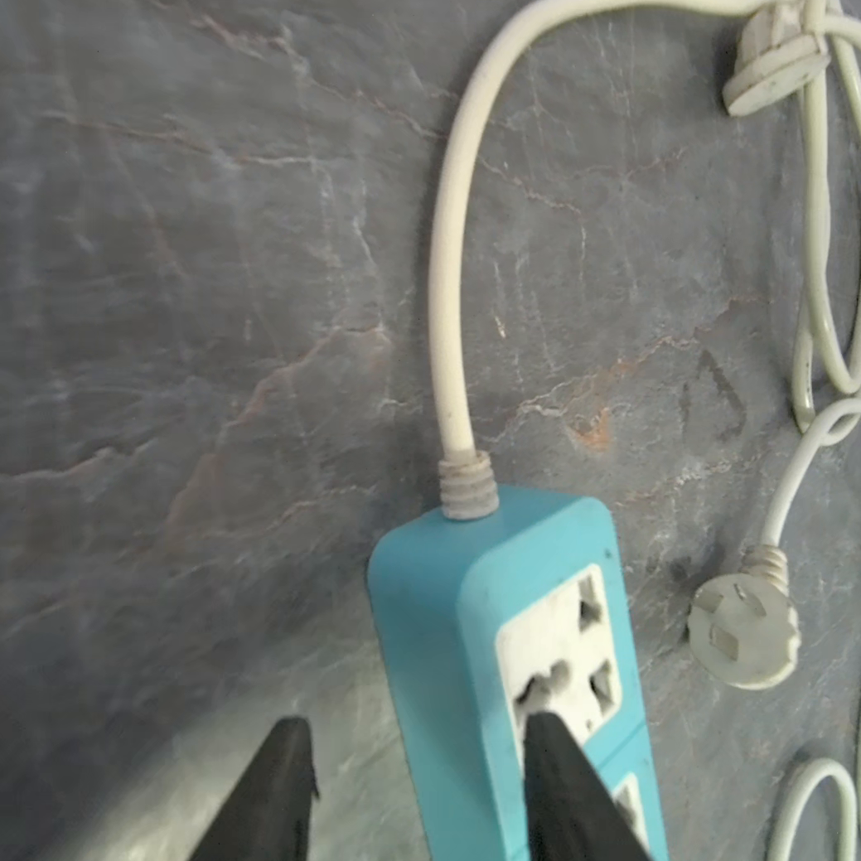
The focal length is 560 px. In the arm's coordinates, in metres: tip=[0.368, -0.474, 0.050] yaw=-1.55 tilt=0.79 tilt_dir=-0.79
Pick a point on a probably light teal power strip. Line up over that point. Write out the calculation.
Probably light teal power strip: at (455, 576)
Spot straight below the gripper: (319, 695)
Gap right in the image ≈ 0.014 m
Gap up in the image ≈ 0.026 m
Image right, in the arm's axes = (cos(yaw), sin(yaw)) = (cos(-1.55), sin(-1.55)) = (0.021, -1.000)
Image up, in the arm's axes = (-sin(yaw), cos(yaw)) = (1.000, 0.021)
Move = gap right × image right + gap up × image up = 0.014 × (0.021, -1.000) + 0.026 × (1.000, 0.021) = (0.026, -0.013) m
Goal = tip + move = (0.368, -0.474) + (0.026, -0.013) = (0.394, -0.487) m
Length of the move = √(0.026² + (-0.013)²) = 0.029 m
Lined up before moving (within 0.02 m)? 0.029 ≥ 0.02, so no
